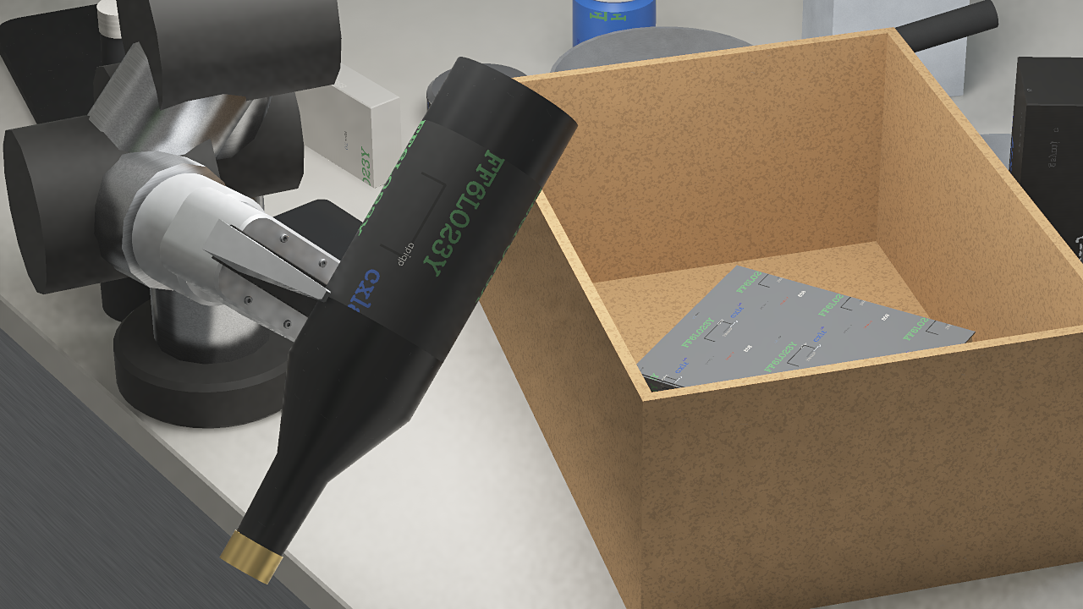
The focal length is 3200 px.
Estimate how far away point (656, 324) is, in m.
2.204
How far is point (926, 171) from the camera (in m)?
2.171
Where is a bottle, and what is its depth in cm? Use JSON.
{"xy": [403, 292], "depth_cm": 171.0}
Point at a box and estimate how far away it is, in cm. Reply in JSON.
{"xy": [354, 125], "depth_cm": 236.2}
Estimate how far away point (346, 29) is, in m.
2.592
